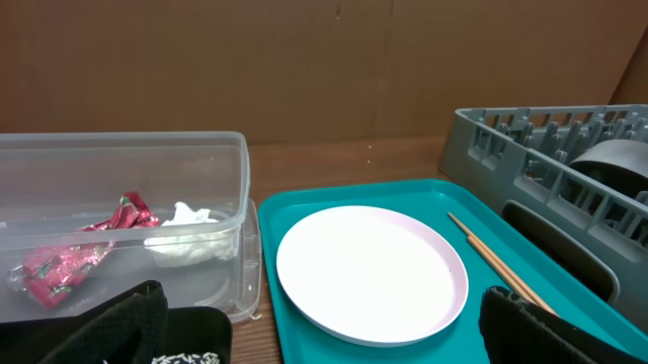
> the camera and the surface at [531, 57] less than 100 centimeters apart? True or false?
true
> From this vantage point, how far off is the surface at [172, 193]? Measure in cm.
around 40.2 centimeters
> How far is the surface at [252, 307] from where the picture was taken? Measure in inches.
around 11.5 inches
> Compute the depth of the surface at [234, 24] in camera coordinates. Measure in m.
around 0.513 meters
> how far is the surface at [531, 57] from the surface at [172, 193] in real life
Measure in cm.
around 74.9 centimeters
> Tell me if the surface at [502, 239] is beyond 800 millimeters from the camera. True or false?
false
